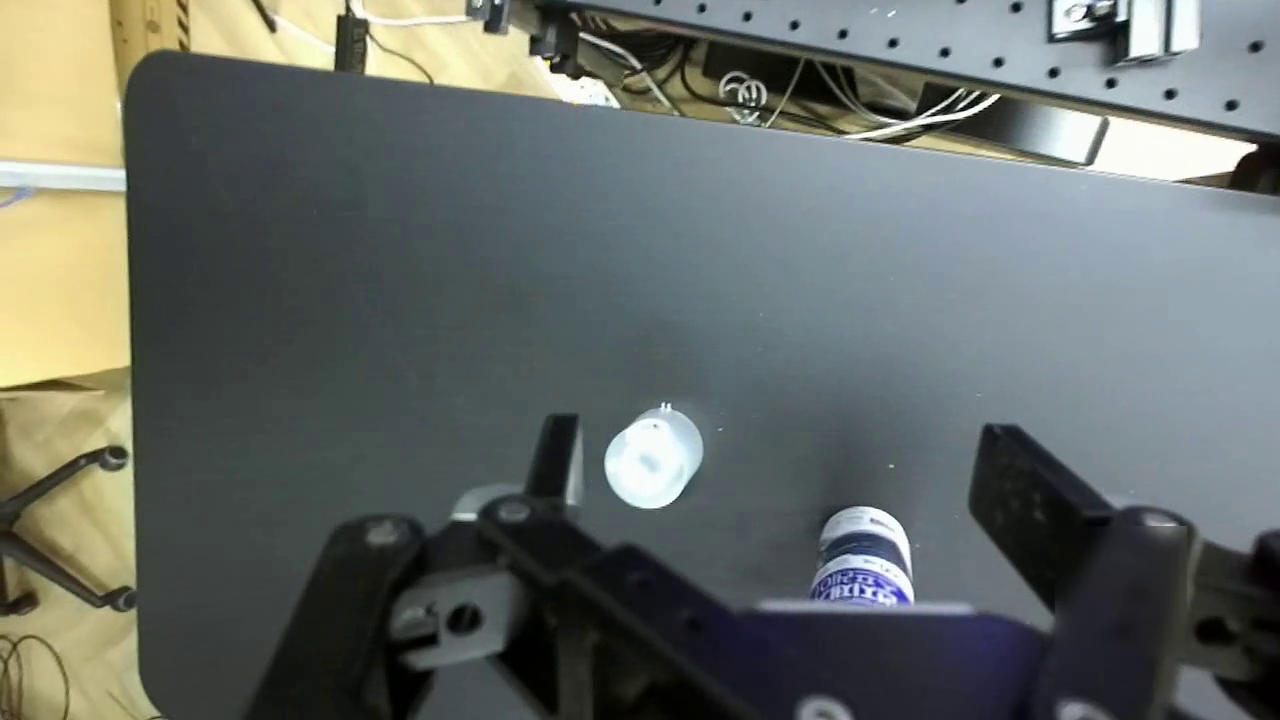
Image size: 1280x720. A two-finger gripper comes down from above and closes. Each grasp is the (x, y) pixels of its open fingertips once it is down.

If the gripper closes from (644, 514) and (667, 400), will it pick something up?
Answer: Yes

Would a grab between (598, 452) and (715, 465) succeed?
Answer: Yes

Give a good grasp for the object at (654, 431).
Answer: [[614, 419], [696, 495]]

